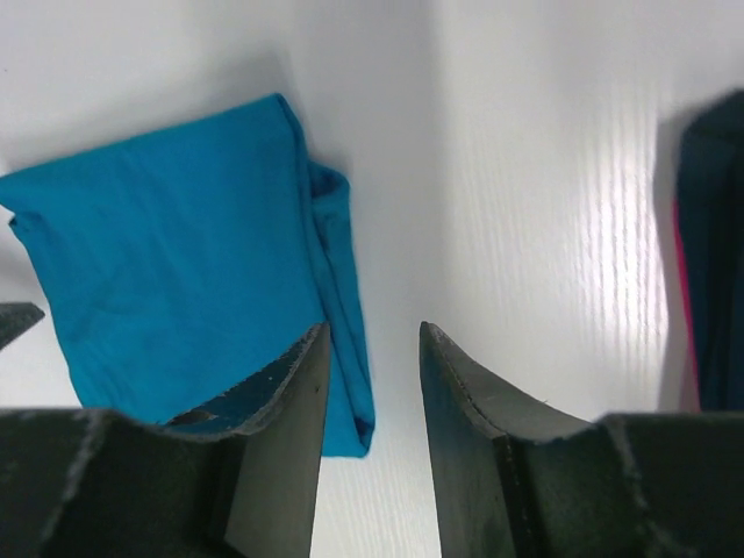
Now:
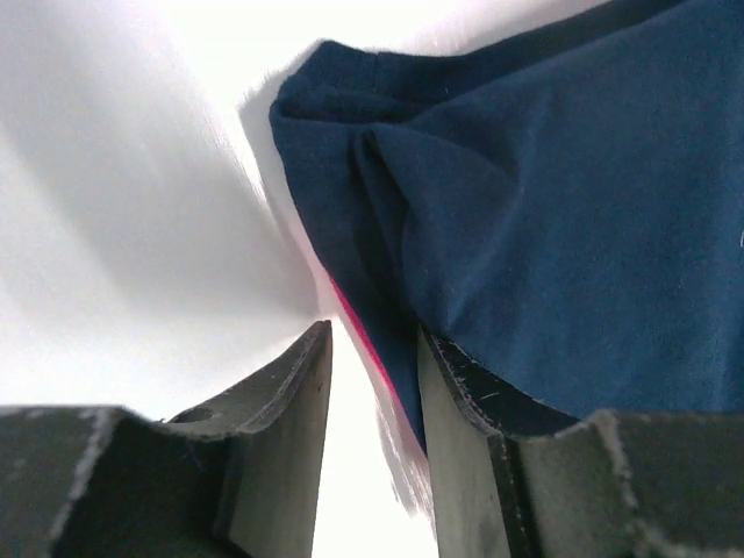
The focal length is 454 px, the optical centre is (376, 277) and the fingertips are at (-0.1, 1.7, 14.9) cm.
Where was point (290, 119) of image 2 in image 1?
[695, 136]
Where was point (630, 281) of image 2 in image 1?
out of view
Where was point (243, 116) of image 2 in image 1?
[660, 128]
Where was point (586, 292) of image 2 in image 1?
out of view
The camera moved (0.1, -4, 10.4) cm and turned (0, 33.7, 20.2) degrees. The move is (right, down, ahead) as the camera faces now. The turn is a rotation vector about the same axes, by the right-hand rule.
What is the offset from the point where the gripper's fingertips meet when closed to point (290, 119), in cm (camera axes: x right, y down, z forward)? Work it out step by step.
In image 1: (695, 136)
Lens distortion: too large to triangulate
Estimated depth ≈ 13.2 cm
Right of the camera = (x - centre x) * depth / focal length = (290 - 376) * 13.2 / 454 = -2.5 cm
Down from the camera = (y - centre y) * depth / focal length = (119 - 277) * 13.2 / 454 = -4.6 cm
From the fingertips = (right, down, depth) - fingertips = (-2.5, -4.6, 13.2) - (-0.1, 1.7, 14.9) = (-2.4, -6.3, -1.7) cm
If I closed now, would that point be between the fingertips? no
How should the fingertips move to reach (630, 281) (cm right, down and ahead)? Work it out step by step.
In image 1: out of view, so can't triangulate
Estimated depth ≈ 17.2 cm
Right of the camera ≈ 9.8 cm
Down from the camera ≈ 0.2 cm
From the fingertips = (right, down, depth) - fingertips = (9.8, 0.2, 17.2) - (-0.1, 1.7, 14.9) = (9.9, -1.5, 2.3) cm
If I closed now, would that point be between the fingertips? no
